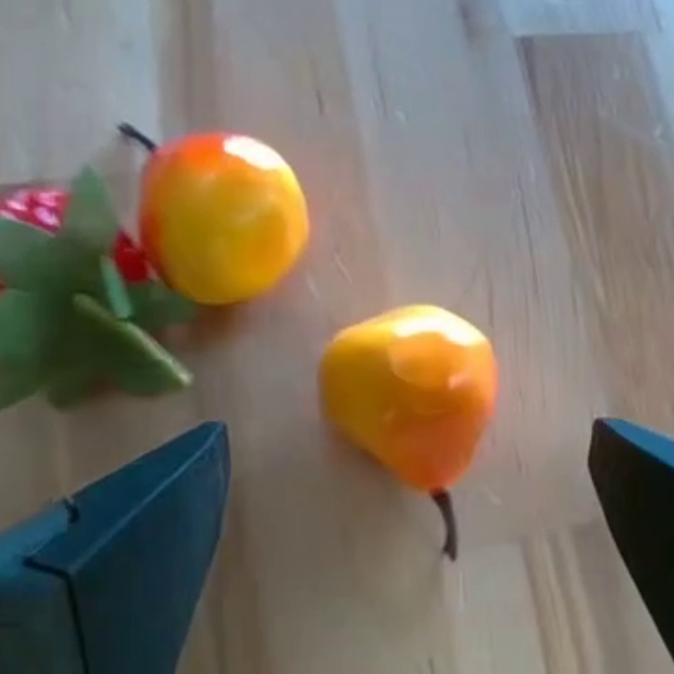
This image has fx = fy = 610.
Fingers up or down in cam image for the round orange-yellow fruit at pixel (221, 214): Up.
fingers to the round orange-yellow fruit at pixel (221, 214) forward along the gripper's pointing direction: 0.9 cm.
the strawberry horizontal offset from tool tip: Left 6.4 cm.
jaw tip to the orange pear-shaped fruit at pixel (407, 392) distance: 1.4 cm.
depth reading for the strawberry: 9.7 cm.
